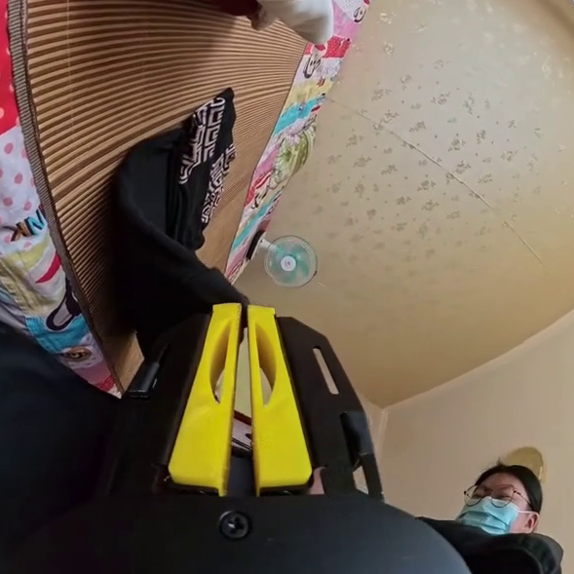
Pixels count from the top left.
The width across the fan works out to 0.35 metres.
